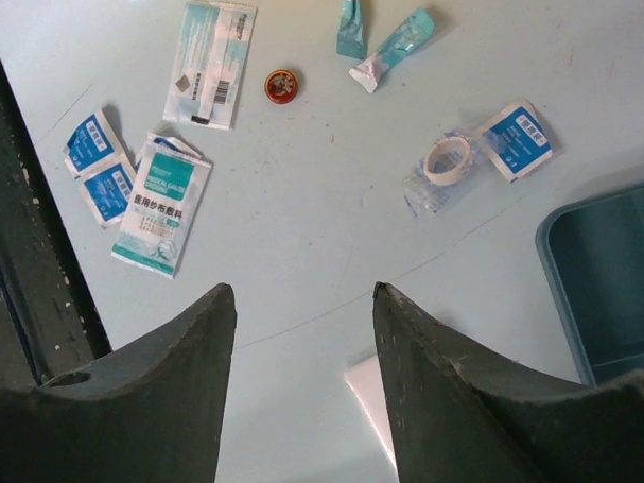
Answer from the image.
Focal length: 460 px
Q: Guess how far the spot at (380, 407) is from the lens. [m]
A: 0.349 meters
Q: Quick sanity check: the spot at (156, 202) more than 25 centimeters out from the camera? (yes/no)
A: yes
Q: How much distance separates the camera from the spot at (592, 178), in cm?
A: 33.4 centimeters
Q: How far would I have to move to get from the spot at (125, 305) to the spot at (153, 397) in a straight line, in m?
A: 0.343 meters
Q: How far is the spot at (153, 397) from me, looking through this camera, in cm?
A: 6.9 centimeters
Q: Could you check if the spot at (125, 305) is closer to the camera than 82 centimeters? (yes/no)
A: yes
